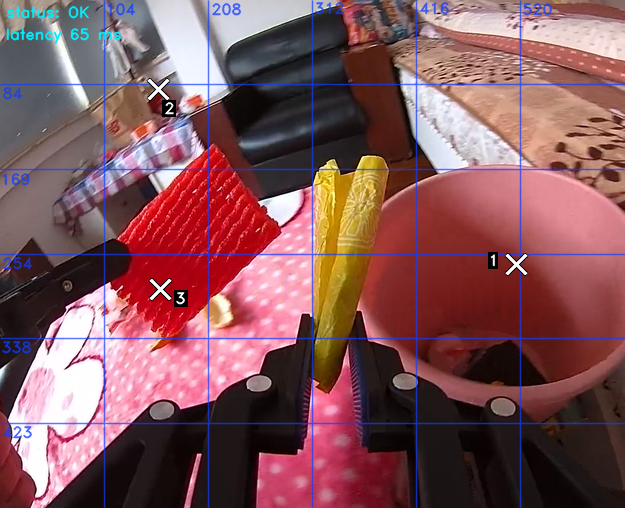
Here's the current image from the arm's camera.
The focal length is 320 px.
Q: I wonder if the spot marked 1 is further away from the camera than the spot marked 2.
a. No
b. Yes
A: a. No
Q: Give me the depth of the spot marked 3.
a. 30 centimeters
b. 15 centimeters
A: b. 15 centimeters
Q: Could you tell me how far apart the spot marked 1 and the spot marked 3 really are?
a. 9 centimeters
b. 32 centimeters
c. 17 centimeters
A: b. 32 centimeters
